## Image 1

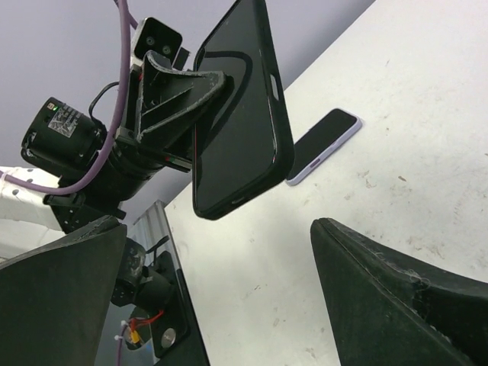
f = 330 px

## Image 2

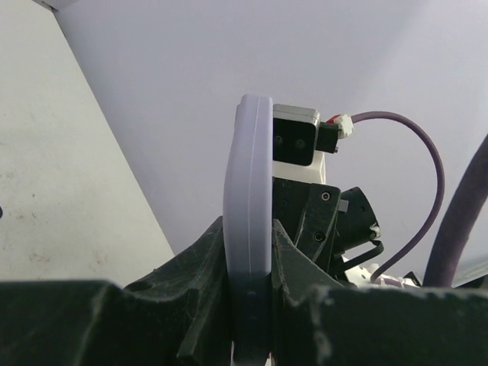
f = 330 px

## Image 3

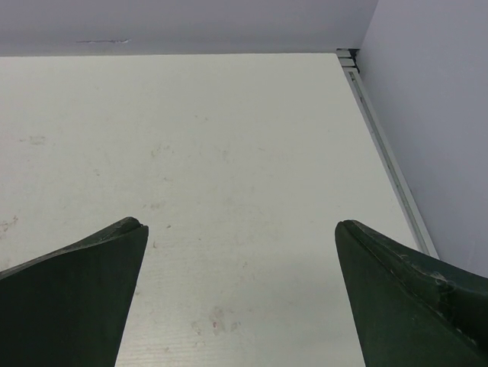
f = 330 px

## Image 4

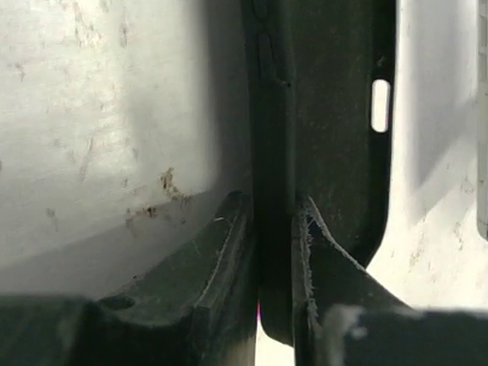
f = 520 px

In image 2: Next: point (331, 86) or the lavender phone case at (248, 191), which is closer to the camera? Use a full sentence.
Between the lavender phone case at (248, 191) and point (331, 86), the nearer to the camera turns out to be the lavender phone case at (248, 191).

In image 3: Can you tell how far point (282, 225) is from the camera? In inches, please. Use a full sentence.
The range from the camera to point (282, 225) is 16.8 in.

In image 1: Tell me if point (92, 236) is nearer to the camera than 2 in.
no

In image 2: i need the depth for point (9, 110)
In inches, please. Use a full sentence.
From the lens, point (9, 110) is about 18.2 in away.

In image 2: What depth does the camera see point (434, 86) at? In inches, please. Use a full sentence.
From the look of it, point (434, 86) is 29.4 in from the camera.

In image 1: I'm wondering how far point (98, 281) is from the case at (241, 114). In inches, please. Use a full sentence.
distance from the case at (241, 114) to point (98, 281) is roughly 4.6 in

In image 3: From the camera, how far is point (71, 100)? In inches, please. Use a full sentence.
Point (71, 100) appears at a camera distance of 21.1 in.

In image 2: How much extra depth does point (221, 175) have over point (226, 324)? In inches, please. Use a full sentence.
From the viewpoint, point (221, 175) is farther than point (226, 324) by approximately 27.2 in.

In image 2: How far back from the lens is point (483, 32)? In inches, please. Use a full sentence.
Relative to the camera, point (483, 32) sits at a depth of 28.6 in.

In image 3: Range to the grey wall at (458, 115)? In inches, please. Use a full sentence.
The distance from the camera to the grey wall at (458, 115) is 16.1 in.

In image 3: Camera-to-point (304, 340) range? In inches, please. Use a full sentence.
Measured from the camera, point (304, 340) is 13.7 in away.

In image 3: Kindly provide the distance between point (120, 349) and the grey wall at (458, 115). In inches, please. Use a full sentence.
The distance separating point (120, 349) and the grey wall at (458, 115) is roughly 18.6 in.

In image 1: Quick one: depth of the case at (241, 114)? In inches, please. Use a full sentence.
The case at (241, 114) has a depth from the camera of 7.5 in.

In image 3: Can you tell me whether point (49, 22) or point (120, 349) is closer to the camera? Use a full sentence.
Between point (49, 22) and point (120, 349), the lens is nearest to point (120, 349).

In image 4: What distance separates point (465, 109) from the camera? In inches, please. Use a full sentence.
Measured from the camera, point (465, 109) is 11.4 in away.

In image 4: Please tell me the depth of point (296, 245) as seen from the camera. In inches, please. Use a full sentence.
The picture puts point (296, 245) at a depth of 4.1 in.

